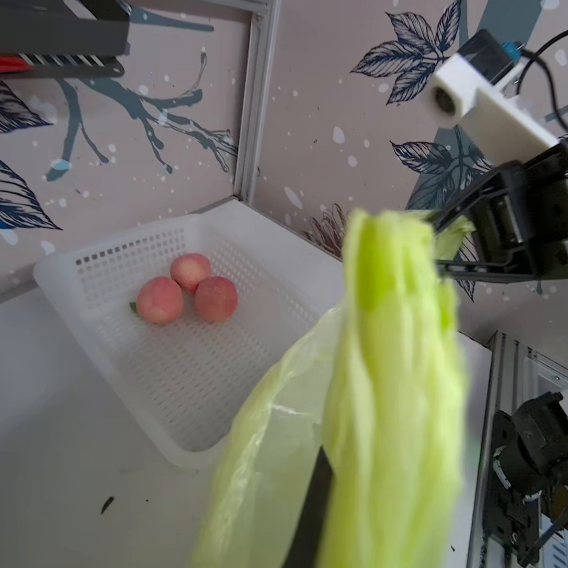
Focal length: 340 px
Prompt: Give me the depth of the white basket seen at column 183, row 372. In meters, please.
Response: Approximately 0.481 m.

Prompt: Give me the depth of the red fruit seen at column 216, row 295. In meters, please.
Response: Approximately 0.528 m.

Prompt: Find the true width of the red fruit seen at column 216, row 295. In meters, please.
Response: Approximately 0.067 m.

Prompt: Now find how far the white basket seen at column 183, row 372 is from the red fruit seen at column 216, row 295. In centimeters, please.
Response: Approximately 11.5 cm.

